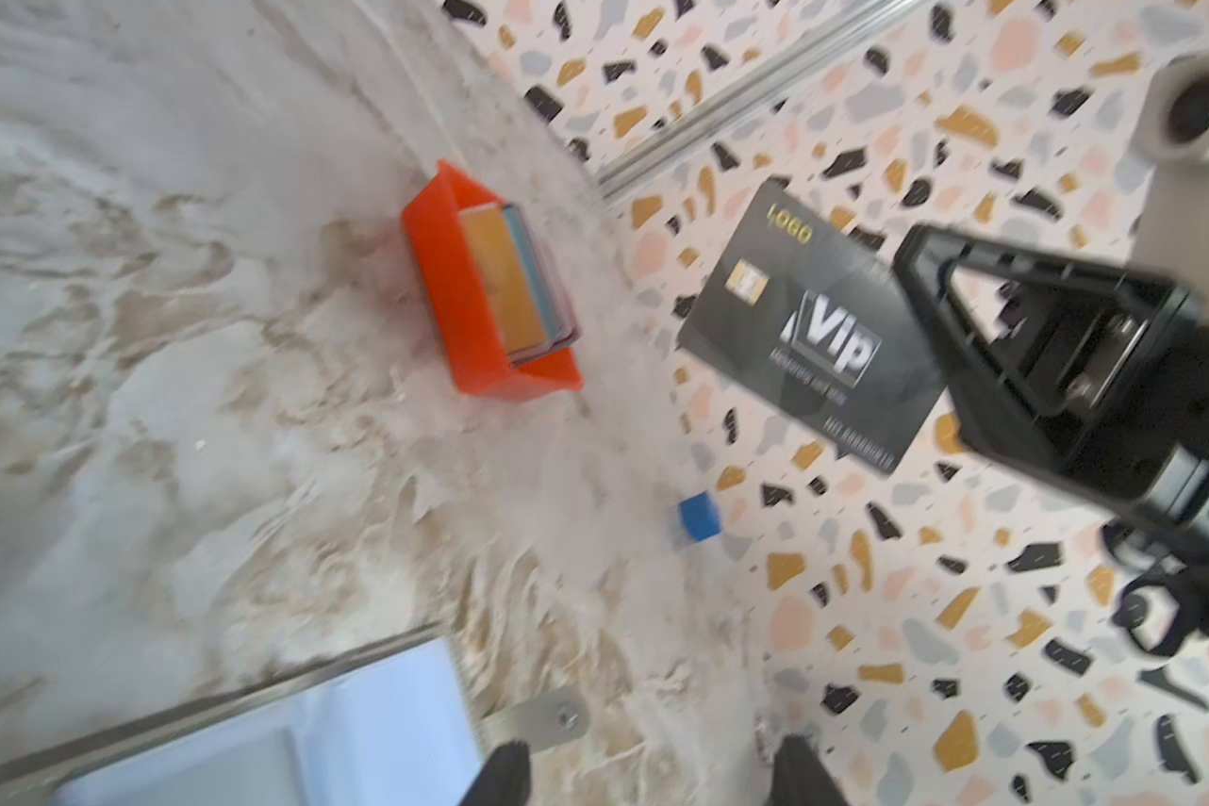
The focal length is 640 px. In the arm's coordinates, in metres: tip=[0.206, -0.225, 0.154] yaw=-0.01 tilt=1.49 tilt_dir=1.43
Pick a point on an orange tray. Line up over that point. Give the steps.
Orange tray: at (473, 301)
Going straight down, the gripper lands: below the image
Gap right in the image ~ 0.001 m
Gap up in the image ~ 0.274 m
Image right, in the arm's axes = (cos(yaw), sin(yaw)) = (cos(-0.01), sin(-0.01)) = (1.000, -0.010)
Image up, in the arm's axes = (-sin(yaw), cos(yaw)) = (0.010, 1.000)
Move = gap right * image right + gap up * image up = 0.001 * (1.000, -0.010) + 0.274 * (0.010, 1.000) = (0.004, 0.274) m
Target = tip + move = (0.206, -0.225) + (0.004, 0.274) = (0.210, 0.049) m
Length of the move = sqrt(0.004**2 + 0.274**2) = 0.274 m
Lined up before moving (within 0.02 m)? 0.274 >= 0.02, so no
